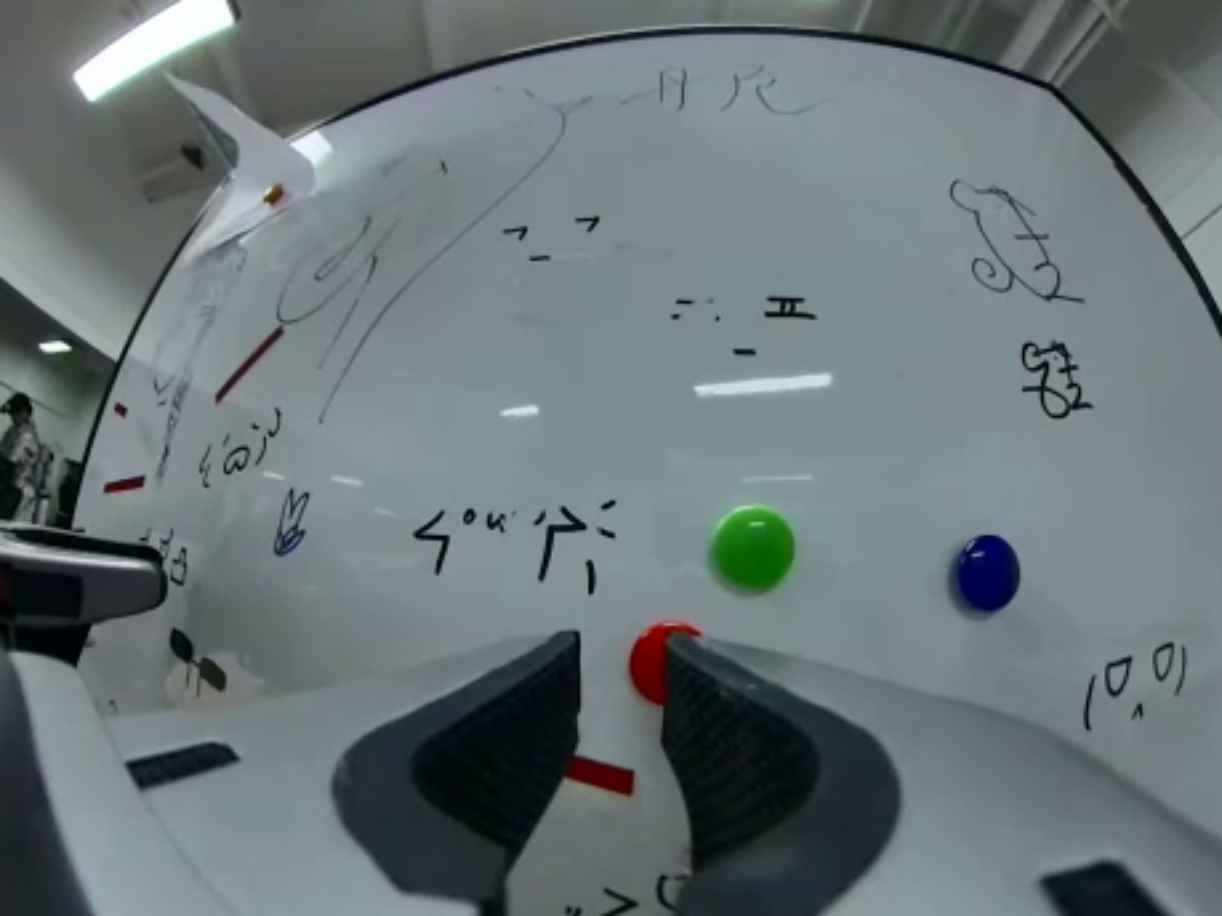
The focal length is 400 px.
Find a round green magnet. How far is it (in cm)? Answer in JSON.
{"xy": [752, 549], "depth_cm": 13.6}
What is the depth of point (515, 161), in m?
0.26
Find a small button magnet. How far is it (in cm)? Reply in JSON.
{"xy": [653, 656], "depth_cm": 13.5}
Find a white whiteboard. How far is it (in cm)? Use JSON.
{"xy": [898, 227], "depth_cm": 18.5}
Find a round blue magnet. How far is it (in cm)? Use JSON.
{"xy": [983, 576], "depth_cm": 11.7}
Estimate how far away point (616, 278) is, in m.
0.20
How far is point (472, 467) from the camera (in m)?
0.17
